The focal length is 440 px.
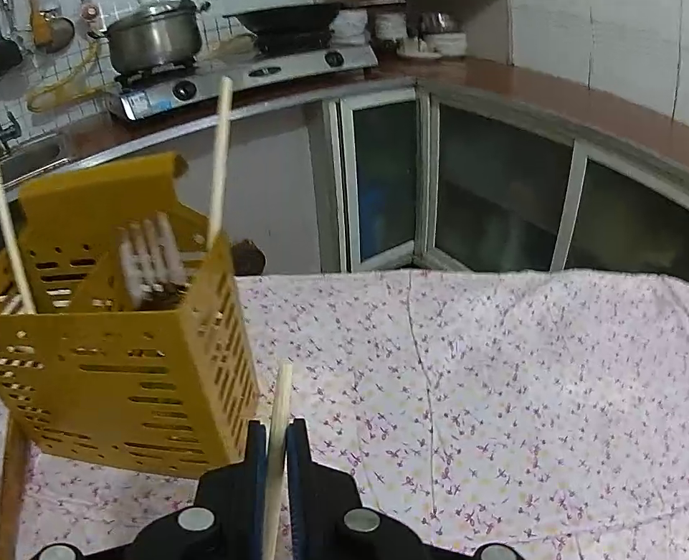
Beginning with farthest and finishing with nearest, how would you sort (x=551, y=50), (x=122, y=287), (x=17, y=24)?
(x=551, y=50) > (x=17, y=24) > (x=122, y=287)

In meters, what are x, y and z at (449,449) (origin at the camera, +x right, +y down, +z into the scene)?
(0.065, 0.097, 0.242)

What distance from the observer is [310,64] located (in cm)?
105.3

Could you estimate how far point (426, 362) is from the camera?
11.74 inches

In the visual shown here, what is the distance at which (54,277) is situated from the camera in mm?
238

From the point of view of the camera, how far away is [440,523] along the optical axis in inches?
8.07

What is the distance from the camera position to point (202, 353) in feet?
0.600

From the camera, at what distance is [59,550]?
0.055 m

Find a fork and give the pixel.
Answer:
[149,260]

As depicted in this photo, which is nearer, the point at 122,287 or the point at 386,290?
the point at 122,287

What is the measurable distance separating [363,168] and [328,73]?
285mm

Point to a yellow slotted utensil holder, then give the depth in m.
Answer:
(113, 364), 0.175 m

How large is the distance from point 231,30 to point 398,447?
4.975 feet

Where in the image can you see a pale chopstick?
[269, 546]

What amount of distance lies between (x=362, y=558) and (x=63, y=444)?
24.3cm

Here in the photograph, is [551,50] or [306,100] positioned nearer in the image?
[306,100]

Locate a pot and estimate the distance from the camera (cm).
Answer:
(156, 38), 89.0 cm

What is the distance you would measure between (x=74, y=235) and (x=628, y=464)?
1.200 ft

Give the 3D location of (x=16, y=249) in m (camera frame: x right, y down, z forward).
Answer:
(-0.201, -0.024, 0.221)

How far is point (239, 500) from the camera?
0.082m

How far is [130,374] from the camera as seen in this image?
178 mm
